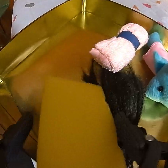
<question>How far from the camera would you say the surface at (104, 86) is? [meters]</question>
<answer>About 0.15 m.</answer>
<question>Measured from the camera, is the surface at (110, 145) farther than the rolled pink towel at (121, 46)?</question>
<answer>No.</answer>
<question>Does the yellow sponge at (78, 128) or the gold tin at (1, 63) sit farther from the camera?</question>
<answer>The gold tin.</answer>
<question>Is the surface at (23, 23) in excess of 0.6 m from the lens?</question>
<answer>No.</answer>
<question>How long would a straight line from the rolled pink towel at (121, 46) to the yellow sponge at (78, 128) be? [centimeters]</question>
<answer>About 12 cm.</answer>
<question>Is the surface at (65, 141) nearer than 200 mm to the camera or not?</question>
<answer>Yes.</answer>
